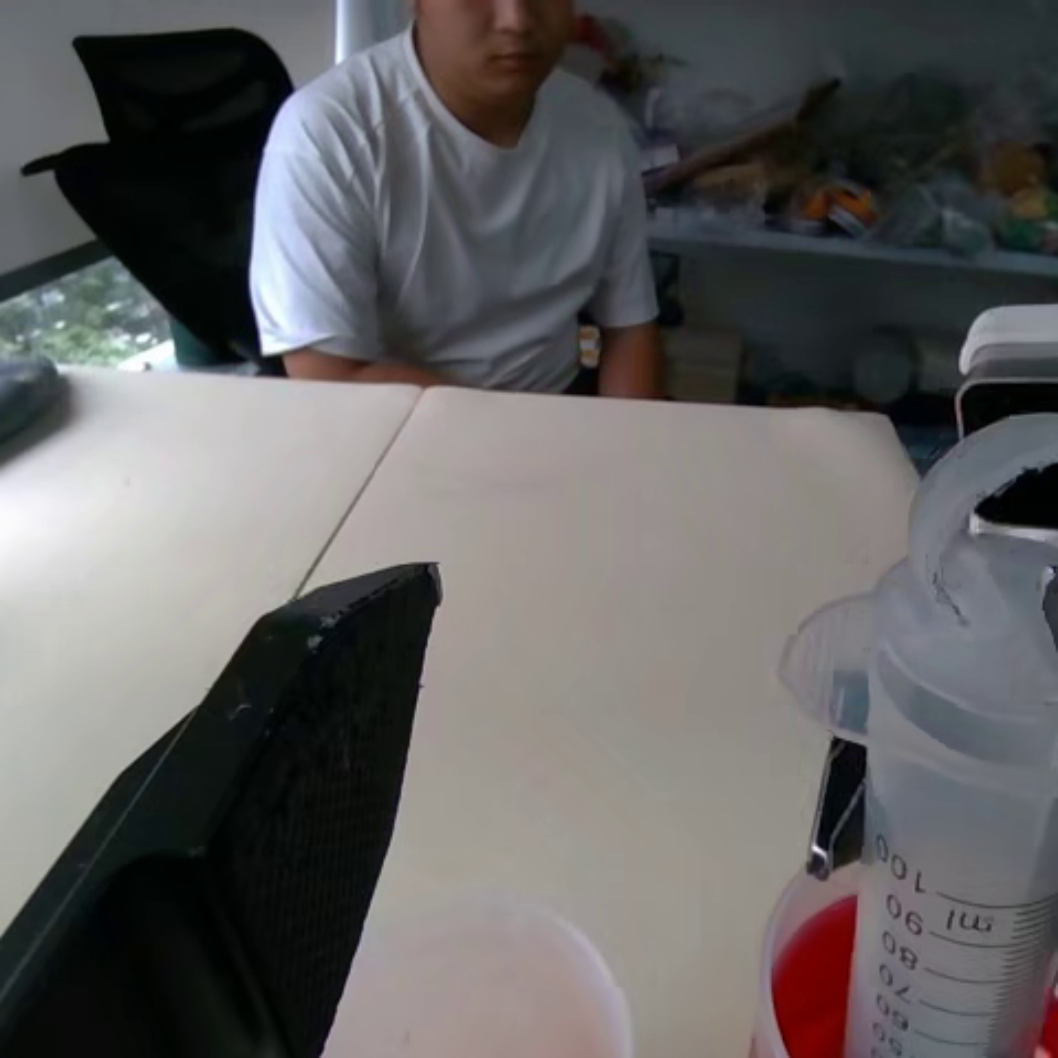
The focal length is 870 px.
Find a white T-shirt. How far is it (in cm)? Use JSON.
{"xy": [455, 208], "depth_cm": 94.7}
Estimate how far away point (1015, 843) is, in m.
0.12
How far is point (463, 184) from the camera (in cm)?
94.1
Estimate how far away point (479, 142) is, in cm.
93.0
